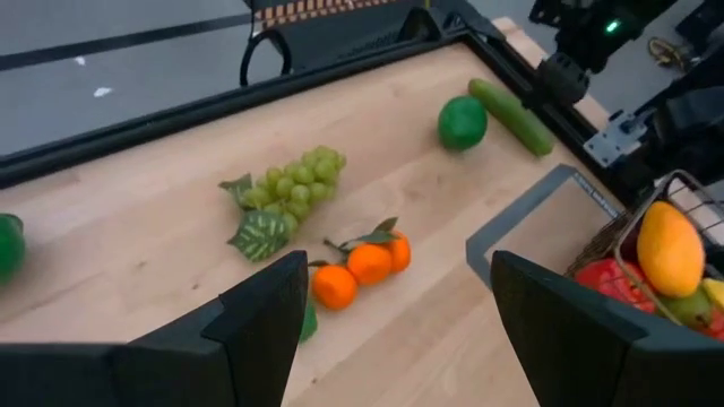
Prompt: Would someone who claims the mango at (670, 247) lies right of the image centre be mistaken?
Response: no

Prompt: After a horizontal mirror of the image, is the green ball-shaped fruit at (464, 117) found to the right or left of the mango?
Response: right

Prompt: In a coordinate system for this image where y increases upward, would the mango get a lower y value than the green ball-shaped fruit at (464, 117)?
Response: yes

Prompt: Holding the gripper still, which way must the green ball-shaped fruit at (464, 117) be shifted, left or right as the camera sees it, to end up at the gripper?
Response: left

